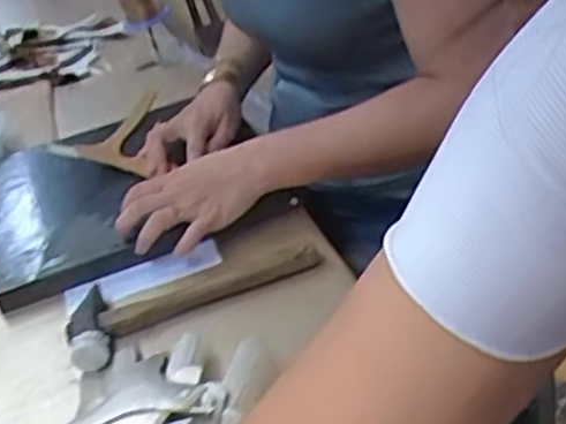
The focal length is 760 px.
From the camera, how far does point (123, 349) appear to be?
613mm

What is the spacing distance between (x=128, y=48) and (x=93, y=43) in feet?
0.265

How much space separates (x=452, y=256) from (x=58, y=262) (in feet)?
1.716

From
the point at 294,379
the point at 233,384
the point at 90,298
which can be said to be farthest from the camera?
the point at 90,298

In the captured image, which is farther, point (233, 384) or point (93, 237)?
point (93, 237)

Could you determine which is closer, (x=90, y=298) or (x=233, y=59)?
(x=90, y=298)

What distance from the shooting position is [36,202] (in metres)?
0.798

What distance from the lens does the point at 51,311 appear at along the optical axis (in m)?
0.682

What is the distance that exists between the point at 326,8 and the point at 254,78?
241 millimetres

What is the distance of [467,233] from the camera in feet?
0.796

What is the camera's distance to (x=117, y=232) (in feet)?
2.312

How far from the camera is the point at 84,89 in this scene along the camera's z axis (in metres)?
1.159

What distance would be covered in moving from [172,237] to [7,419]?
20.4cm

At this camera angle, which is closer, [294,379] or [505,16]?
[294,379]

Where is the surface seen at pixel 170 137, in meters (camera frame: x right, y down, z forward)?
(-0.119, -0.078, 0.799)

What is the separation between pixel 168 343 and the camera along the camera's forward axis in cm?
60.9

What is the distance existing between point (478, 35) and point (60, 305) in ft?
1.454

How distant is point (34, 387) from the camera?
597 mm

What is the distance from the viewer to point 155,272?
2.276ft

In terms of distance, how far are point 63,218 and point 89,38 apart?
61.2 cm

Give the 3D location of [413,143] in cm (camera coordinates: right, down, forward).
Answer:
(12.1, -6.4, 70.3)

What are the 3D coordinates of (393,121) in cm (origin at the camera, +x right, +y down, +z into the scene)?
(10.0, -8.1, 68.0)

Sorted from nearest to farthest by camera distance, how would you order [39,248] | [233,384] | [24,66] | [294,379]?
[294,379] → [233,384] → [39,248] → [24,66]
